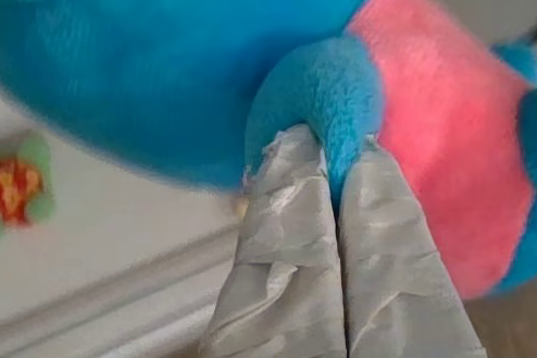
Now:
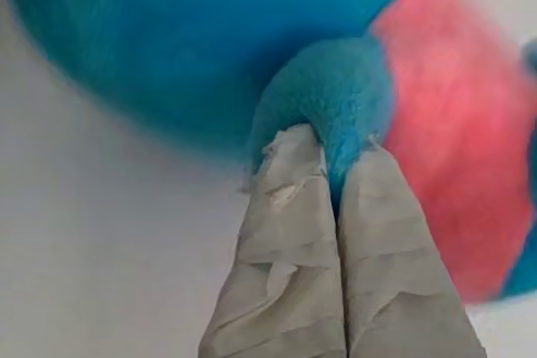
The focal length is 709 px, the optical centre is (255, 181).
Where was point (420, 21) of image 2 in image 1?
moved
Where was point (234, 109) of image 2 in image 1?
moved
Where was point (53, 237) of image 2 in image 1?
out of view
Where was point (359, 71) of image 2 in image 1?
moved
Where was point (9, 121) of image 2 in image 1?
out of view
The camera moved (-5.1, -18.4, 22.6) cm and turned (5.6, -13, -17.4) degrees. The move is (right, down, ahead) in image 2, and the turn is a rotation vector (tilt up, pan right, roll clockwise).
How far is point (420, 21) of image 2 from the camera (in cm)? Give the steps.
Same point in image 1: it moved, so can't triangulate
Estimated depth ≈ 15.7 cm
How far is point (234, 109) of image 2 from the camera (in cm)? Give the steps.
Same point in image 1: it moved, so can't triangulate
Estimated depth ≈ 16.6 cm
